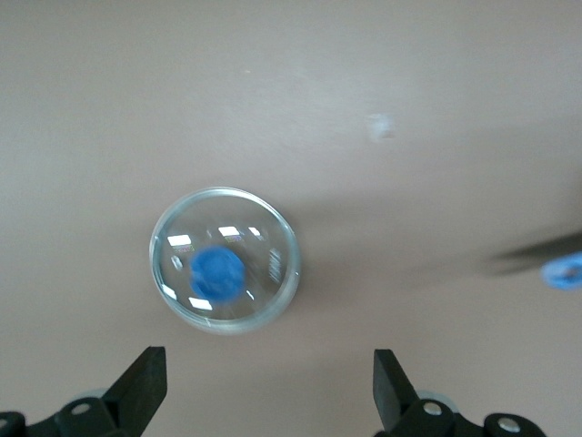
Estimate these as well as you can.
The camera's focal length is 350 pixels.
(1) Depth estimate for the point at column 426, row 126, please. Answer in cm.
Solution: 39.4cm
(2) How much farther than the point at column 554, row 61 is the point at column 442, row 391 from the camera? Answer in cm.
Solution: 6.1cm
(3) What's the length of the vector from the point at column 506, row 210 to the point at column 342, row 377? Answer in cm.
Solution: 28.2cm
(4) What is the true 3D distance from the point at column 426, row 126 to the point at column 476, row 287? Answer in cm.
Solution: 20.3cm
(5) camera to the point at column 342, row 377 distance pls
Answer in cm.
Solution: 44.1cm
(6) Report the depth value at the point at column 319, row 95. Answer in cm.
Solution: 38.6cm
